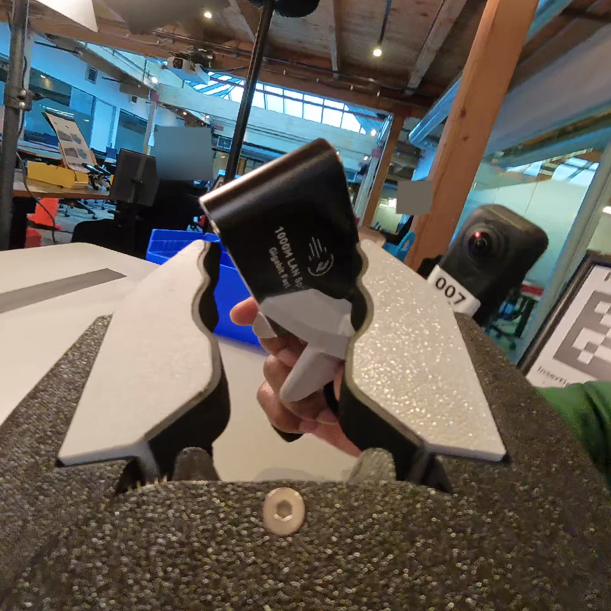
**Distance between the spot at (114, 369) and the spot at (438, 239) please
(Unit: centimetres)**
approx. 184.5 centimetres

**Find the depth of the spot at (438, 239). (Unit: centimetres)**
approx. 174.9 centimetres

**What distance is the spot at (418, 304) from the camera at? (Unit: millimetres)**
approx. 96 millimetres

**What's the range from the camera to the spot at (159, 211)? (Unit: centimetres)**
approx. 216.1 centimetres

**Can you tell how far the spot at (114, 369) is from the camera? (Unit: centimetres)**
approx. 7.5 centimetres

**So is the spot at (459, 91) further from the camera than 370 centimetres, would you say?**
nope

